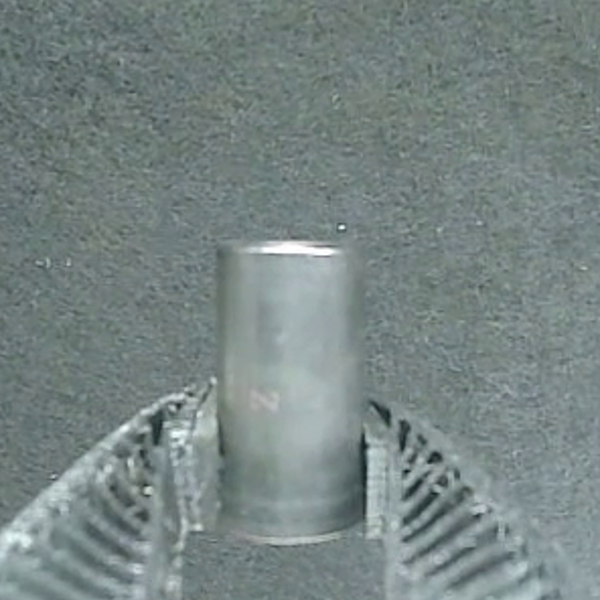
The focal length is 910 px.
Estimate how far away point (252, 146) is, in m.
0.208
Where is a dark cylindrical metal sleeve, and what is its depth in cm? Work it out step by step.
Location: (288, 298)
Endpoints: (289, 241), (292, 541)
Size in the image = √((292 − 289)² + (541 − 241)²) = 300 px
Real size ≈ 3.8 cm
Depth = focal length × real size ÷ size in the image = 910 × 3.8 ÷ 300 = 11.5 cm
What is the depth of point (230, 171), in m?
0.209
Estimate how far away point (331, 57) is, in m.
0.205
